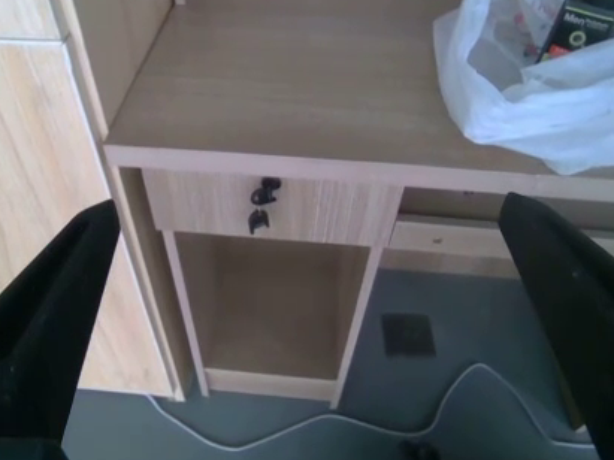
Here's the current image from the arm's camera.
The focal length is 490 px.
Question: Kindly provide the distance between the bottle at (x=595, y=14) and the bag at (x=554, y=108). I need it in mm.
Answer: 168

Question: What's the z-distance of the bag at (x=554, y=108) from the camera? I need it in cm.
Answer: 42.9

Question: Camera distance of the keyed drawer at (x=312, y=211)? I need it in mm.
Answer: 560

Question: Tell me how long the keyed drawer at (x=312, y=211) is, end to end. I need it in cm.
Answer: 28.5

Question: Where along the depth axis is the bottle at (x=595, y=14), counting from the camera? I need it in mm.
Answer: 506

